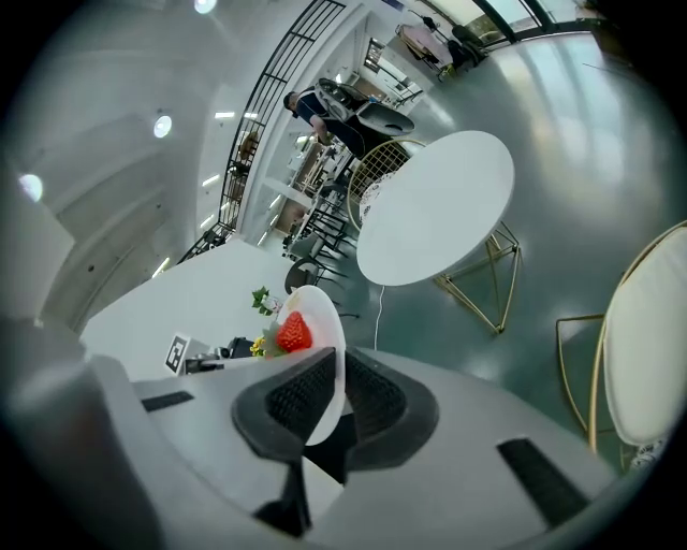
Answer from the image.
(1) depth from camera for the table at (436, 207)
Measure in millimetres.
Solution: Its depth is about 311 mm.
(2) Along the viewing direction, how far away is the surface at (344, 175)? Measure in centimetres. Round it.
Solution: It's 202 cm away.
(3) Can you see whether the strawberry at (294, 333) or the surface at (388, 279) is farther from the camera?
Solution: The surface at (388, 279).
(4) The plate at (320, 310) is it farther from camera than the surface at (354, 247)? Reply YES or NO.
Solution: NO
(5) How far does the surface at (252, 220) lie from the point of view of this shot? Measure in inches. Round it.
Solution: Depth: 205 in.
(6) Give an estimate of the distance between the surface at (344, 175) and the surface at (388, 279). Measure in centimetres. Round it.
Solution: Around 213 cm, point to point.
